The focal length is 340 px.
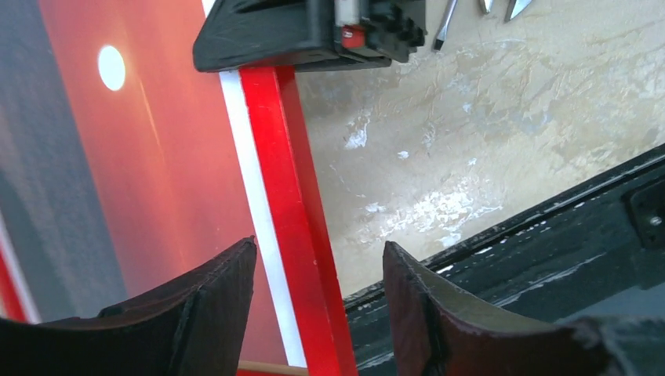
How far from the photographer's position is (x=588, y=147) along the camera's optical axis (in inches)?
13.46

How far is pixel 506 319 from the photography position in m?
0.069

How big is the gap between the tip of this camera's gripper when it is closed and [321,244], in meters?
0.021

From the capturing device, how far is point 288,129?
0.157m

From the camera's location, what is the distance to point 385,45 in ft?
0.423

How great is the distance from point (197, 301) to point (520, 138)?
0.343 metres

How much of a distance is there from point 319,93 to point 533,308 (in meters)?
0.320

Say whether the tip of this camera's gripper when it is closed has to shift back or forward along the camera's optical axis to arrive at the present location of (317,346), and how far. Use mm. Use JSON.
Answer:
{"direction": "forward", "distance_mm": 25}

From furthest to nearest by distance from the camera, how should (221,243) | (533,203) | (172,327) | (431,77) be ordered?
(533,203), (431,77), (221,243), (172,327)

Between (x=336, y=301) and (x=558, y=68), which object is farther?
(x=558, y=68)

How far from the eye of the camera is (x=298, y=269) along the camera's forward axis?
16.8cm

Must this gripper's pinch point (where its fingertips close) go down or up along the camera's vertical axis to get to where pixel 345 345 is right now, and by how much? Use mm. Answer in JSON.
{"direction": "down", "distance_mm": 60}

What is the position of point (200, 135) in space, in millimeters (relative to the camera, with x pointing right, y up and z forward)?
(-77, 31, 188)

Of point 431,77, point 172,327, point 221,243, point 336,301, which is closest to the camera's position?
point 172,327

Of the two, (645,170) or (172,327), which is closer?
(172,327)

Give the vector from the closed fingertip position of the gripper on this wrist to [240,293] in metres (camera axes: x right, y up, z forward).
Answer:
(-0.026, -0.012, -0.030)

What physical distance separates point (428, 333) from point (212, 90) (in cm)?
15.7

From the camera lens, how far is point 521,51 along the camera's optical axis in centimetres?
32.3

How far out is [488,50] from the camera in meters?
0.320

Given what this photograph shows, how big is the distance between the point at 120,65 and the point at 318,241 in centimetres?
16.2

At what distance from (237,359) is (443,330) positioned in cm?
8.1

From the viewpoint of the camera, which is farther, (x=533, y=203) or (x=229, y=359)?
(x=533, y=203)

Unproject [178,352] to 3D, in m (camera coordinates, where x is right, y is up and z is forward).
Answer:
(-0.034, -0.035, 0.072)

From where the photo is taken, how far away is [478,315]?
0.072 m

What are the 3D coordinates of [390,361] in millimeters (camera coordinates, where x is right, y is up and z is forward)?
(56, -183, 360)

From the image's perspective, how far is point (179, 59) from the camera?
18.4cm

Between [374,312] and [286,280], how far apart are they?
0.209 metres
